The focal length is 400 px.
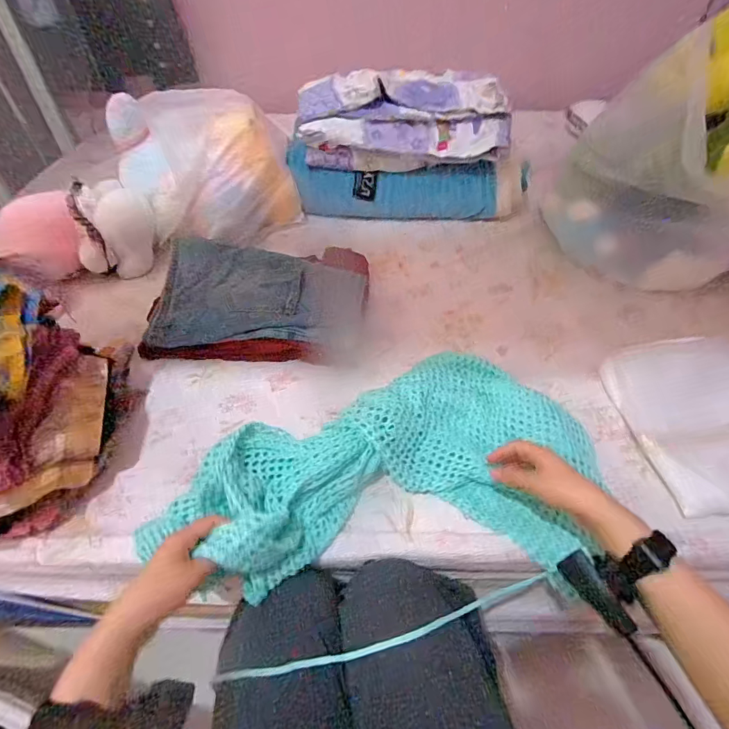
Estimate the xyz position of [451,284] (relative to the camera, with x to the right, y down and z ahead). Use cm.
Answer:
(17.4, -16.0, 79.9)

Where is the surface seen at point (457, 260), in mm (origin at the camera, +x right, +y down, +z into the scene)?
(195, -220, 846)

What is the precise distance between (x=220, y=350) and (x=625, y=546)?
1.849 ft

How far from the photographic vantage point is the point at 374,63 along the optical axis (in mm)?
1270

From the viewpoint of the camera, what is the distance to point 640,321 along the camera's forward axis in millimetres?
790

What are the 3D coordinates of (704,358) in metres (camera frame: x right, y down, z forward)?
(0.506, -0.009, 0.598)

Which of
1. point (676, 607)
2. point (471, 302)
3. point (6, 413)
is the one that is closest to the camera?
point (676, 607)

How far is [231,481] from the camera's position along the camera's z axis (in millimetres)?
438

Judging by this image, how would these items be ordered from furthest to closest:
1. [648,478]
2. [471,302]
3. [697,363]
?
[471,302] > [697,363] > [648,478]

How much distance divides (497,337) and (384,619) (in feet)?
1.533

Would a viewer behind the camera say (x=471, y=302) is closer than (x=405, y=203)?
Yes

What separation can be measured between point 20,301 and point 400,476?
1.528ft

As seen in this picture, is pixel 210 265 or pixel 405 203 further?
pixel 405 203

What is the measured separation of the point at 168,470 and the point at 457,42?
1.357 m

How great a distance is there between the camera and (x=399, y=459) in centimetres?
51.2

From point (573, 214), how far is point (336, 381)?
552mm

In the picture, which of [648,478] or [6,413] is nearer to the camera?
[6,413]

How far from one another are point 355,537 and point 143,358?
444 millimetres

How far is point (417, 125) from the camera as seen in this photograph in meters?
0.810

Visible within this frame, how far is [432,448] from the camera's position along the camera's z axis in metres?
0.539

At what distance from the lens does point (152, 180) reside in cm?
79.9

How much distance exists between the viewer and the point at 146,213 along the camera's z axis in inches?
30.96

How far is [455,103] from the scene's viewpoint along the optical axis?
0.812m
